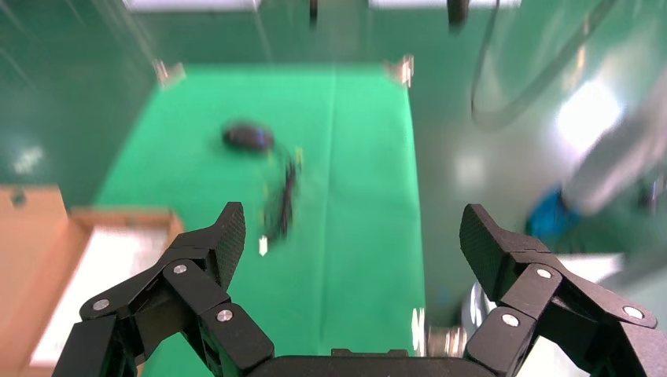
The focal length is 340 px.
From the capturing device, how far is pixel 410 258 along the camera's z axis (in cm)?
52.6

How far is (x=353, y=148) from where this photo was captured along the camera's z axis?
65.4 centimetres

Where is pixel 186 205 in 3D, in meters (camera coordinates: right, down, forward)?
(-0.254, 0.022, 0.589)

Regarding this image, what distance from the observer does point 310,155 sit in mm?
645

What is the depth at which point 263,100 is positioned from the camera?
0.736m

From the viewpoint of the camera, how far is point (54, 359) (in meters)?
0.457

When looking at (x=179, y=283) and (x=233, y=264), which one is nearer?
(x=179, y=283)

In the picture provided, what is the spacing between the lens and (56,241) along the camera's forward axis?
0.509 metres

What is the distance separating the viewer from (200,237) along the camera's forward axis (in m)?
0.126

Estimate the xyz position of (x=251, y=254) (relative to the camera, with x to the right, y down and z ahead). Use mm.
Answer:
(-130, 96, 535)

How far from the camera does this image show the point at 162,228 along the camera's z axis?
0.561 metres

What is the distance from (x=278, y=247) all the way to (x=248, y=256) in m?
0.048

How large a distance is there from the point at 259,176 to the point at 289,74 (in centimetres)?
29.2

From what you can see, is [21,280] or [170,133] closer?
[21,280]

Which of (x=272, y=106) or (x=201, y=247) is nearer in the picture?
(x=201, y=247)

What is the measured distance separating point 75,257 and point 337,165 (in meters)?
0.451

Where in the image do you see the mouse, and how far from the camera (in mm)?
(248,137), 651 mm

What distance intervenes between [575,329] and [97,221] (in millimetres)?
642
